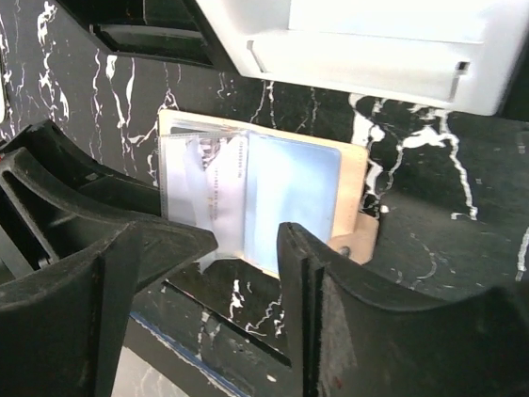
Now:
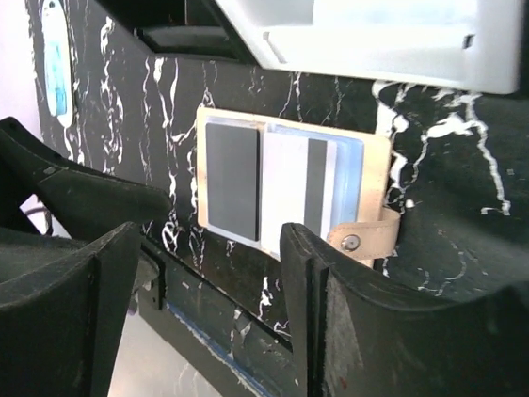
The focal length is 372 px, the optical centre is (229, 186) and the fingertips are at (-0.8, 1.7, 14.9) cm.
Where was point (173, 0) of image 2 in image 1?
out of view
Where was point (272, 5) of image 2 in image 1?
[255, 12]
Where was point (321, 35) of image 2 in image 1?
[307, 46]
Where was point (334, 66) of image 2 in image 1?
[317, 77]
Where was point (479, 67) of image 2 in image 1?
[469, 91]
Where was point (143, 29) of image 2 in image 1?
[101, 25]
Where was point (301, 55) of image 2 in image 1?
[285, 65]
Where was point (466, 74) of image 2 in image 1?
[455, 97]
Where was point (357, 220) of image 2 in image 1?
[334, 226]
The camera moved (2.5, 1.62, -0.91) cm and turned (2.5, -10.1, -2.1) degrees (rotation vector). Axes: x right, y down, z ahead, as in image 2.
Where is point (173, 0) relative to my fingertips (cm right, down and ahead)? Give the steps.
In image 1: out of view, so can't triangulate
Depth ≈ 27.8 cm
Right of the camera ≈ -4.2 cm
Down from the camera ≈ -14.1 cm
From the fingertips = (right, down, depth) − fingertips = (-4.2, -14.1, 27.8) − (-0.8, 1.7, 14.9) = (-3.4, -15.8, 12.9) cm
Is that point where the fingertips would close? no
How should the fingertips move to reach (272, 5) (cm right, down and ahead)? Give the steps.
In image 1: (255, 12)
Lens distortion: small
With the camera's turn undone = (255, 12) rotated by (-2.5, 10.1, 2.1) degrees = (327, 29)
Disparity in x = 327 − 272 = 55 px
Pixels from centre = 327 − 229 = 98 px
Depth = (focal length × move right − pixels from centre × move ahead) ÷ disparity = (372 × 2.5 − 98 × (-0.91)) ÷ 55 = (930 − (-89.18)) ÷ 55 = 1019.18 ÷ 55 = 18.5 cm
Right of the camera = (x − centre x) × depth ÷ focal length = (272 − 229) × 18.5 ÷ 372 = 2.1 cm
Down from the camera = (y − centre y) × depth ÷ focal length = (5 − 186) × 18.5 ÷ 372 = -9.0 cm
From the fingertips = (right, down, depth) − fingertips = (2.1, -9.0, 18.5) − (-0.8, 1.7, 14.9) = (2.9, -10.7, 3.6) cm
Is that point where the fingertips would close? no
